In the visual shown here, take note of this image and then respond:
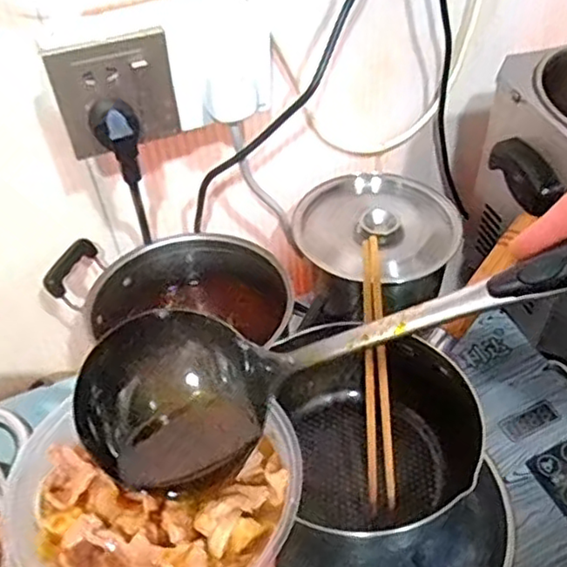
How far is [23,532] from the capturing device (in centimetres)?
33.5

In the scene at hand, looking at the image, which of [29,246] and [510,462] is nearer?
[510,462]

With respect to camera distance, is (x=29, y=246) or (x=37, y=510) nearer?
(x=37, y=510)

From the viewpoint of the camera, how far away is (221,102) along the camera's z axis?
56.4 cm

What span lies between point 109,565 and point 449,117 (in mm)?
644

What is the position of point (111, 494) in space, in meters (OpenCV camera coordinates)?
(-0.087, 0.108, 0.342)

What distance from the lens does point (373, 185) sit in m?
0.723

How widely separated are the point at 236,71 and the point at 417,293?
28.2 cm

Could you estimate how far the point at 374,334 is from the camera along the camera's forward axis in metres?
0.313

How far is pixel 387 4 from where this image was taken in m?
0.678

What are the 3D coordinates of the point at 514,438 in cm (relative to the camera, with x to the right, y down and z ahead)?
(19.9, 13.4, 54.0)

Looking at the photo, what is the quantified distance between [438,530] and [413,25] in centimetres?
50.9

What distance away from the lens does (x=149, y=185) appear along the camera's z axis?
667 millimetres

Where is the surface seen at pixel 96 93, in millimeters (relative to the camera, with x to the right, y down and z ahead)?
(-135, -139, 518)

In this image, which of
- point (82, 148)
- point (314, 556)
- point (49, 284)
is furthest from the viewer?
point (49, 284)

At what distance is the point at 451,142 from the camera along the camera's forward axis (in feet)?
2.655

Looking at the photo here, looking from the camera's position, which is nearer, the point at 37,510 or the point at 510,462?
the point at 37,510

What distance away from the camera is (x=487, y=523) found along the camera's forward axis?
0.490 metres

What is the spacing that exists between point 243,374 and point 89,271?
39.5cm

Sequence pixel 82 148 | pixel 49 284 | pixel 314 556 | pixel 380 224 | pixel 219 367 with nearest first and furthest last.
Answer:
1. pixel 219 367
2. pixel 314 556
3. pixel 82 148
4. pixel 49 284
5. pixel 380 224

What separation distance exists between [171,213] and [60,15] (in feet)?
0.700

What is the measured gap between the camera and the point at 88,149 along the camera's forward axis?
542mm

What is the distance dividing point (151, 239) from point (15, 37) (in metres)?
0.208
